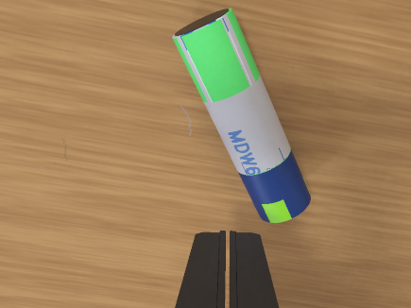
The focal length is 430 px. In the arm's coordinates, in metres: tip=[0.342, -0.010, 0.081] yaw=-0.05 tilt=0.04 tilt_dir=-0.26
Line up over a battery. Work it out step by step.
Battery: at (243, 114)
Going straight down, the gripper lands at: (223, 162)
Error right in the image ≈ 0.006 m
Error up in the image ≈ 0.024 m
Image right, in the arm's axes = (cos(yaw), sin(yaw)) = (cos(-0.05), sin(-0.05)) = (0.999, -0.050)
Image up, in the arm's axes = (-sin(yaw), cos(yaw)) = (0.050, 0.999)
Move = error right · image right + error up · image up = 0.006 · (0.999, -0.050) + 0.024 · (0.050, 0.999) = (0.007, 0.024) m
Target = tip + move = (0.342, -0.010) + (0.007, 0.024) = (0.349, 0.014) m
Distance to move = √(0.007² + 0.024²) = 0.025 m
Lined up already (within 0.02 m)? 0.025 ≥ 0.02, so no
